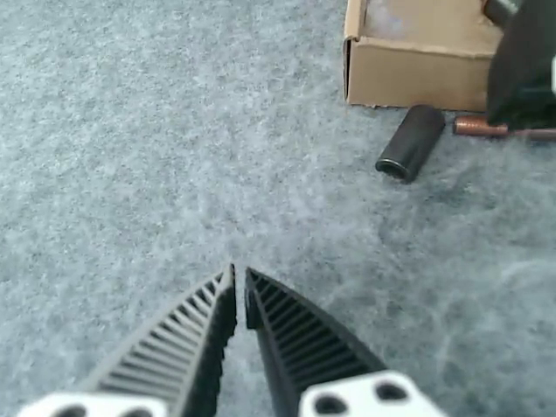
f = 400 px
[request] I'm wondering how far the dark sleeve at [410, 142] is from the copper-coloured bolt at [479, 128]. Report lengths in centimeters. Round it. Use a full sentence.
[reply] The straight-line distance between the copper-coloured bolt at [479, 128] and the dark sleeve at [410, 142] is 3 centimeters.
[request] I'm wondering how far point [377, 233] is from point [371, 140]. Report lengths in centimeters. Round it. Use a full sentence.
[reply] The straight-line distance between point [371, 140] and point [377, 233] is 5 centimeters.
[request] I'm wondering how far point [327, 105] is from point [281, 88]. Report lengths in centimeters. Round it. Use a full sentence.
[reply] The straight-line distance between point [281, 88] and point [327, 105] is 3 centimeters.
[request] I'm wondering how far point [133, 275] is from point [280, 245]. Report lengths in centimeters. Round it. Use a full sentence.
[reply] The straight-line distance between point [280, 245] and point [133, 275] is 7 centimeters.
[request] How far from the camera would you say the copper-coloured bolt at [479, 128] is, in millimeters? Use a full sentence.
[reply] Relative to the camera, the copper-coloured bolt at [479, 128] sits at a depth of 173 millimeters.
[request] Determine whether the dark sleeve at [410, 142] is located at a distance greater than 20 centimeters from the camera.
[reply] nope
